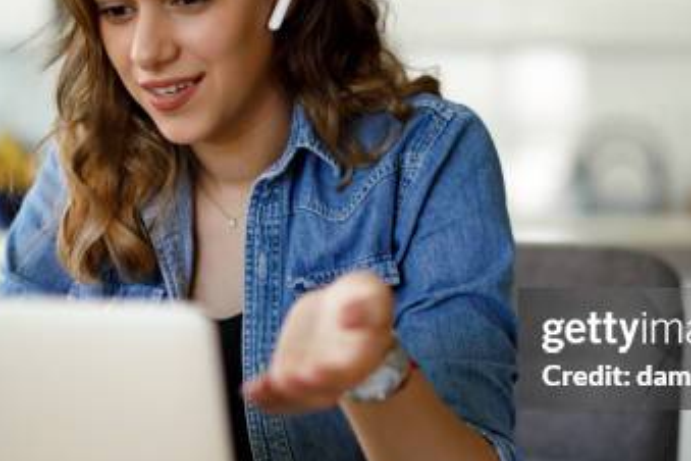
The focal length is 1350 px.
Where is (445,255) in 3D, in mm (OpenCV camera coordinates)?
(97, 25, 1306)

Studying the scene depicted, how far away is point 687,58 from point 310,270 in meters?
3.46

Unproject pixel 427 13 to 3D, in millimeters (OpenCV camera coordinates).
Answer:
(274, -730, 4525)

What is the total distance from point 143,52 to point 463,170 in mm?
343

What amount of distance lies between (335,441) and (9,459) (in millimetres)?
687

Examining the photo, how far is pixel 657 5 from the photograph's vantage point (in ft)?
14.5

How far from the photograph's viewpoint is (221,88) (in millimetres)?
1407

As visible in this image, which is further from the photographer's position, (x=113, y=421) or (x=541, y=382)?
(x=541, y=382)

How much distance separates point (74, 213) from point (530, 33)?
10.6 feet

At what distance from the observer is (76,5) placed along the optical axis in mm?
1453

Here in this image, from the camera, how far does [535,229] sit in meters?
4.25

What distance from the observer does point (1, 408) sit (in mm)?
689

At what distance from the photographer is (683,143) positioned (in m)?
4.63

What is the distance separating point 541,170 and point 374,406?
3.78m

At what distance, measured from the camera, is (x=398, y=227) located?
4.49ft

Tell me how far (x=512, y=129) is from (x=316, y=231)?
3.39 meters

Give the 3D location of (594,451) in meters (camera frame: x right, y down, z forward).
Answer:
(0.27, 0.24, 1.46)

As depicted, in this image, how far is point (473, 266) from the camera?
4.23 ft

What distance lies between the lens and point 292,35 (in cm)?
152

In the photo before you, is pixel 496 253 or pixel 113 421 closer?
pixel 113 421

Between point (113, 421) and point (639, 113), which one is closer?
point (113, 421)

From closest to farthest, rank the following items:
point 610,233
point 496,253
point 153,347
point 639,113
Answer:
point 153,347 < point 496,253 < point 610,233 < point 639,113

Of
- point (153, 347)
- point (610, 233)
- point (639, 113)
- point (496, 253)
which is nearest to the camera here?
point (153, 347)
